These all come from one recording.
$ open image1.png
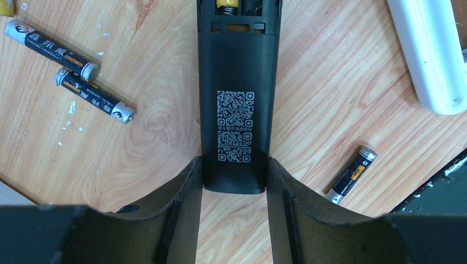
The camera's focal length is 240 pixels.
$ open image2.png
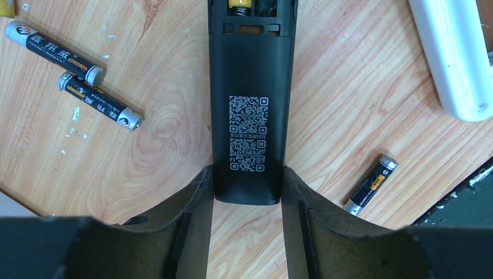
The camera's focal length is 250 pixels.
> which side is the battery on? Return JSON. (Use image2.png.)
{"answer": "left"}
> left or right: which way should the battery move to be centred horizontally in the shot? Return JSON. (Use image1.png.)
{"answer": "right"}
